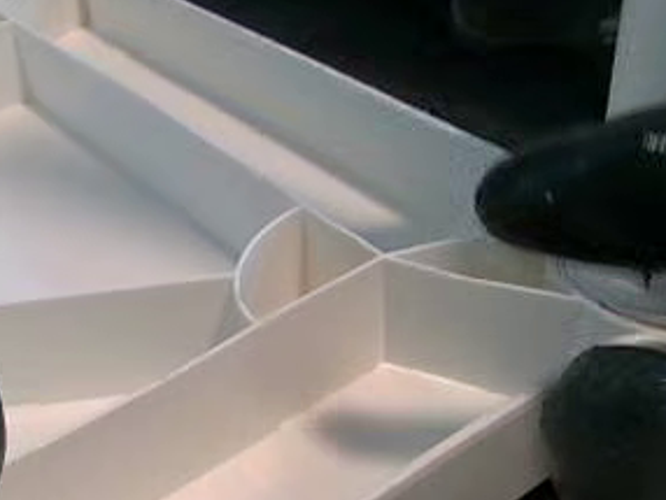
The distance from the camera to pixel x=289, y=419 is 180 millimeters.
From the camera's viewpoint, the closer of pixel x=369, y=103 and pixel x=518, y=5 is pixel x=518, y=5.
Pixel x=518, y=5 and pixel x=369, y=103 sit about 50 millimeters from each other.
